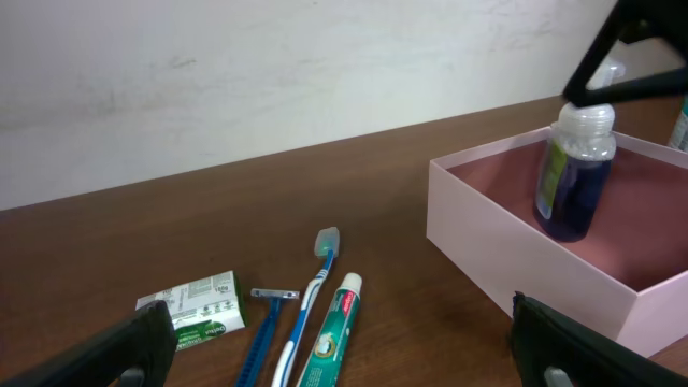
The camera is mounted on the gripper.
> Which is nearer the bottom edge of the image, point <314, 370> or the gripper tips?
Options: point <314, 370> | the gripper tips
point <314, 370>
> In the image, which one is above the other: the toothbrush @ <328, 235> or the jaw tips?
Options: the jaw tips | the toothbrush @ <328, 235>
the toothbrush @ <328, 235>
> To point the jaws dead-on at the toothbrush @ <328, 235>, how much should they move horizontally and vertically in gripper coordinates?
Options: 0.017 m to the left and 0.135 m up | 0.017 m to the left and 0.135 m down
0.017 m to the left and 0.135 m down
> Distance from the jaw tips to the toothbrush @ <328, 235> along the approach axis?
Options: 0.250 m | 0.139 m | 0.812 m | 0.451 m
0.250 m
